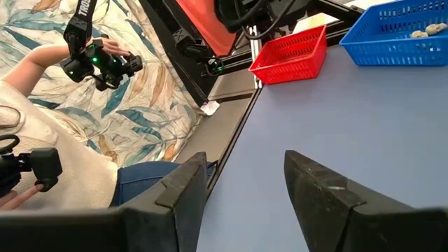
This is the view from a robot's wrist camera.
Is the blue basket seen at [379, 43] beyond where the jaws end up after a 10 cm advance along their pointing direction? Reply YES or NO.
YES
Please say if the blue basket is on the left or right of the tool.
Right
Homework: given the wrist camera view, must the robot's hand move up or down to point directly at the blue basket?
Up
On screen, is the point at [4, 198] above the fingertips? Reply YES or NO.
NO
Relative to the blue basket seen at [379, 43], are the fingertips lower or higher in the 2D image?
Lower
